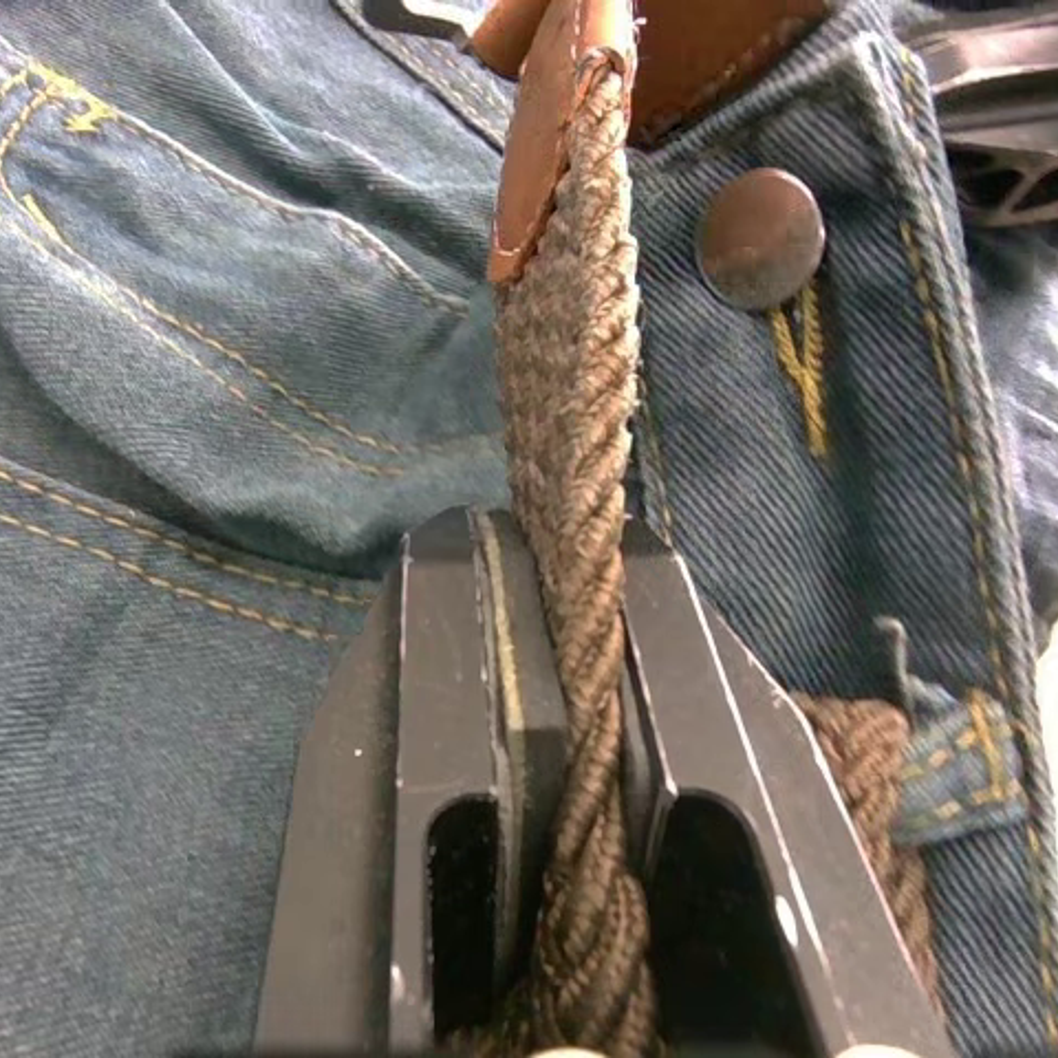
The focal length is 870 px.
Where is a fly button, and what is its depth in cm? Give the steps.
Pixel: (761, 236)
Endpoints: (727, 183), (794, 295)
Apparent span = sqrt((794 - 727)^2 + (295 - 183)^2) = 131 px
Physical span ≈ 1.6 cm
Distance = focal length * physical span / apparent span = 870 * 1.6 / 131 = 10.6 cm
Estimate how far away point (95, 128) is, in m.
0.161
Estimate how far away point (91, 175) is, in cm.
15.5
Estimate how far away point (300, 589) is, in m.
0.130
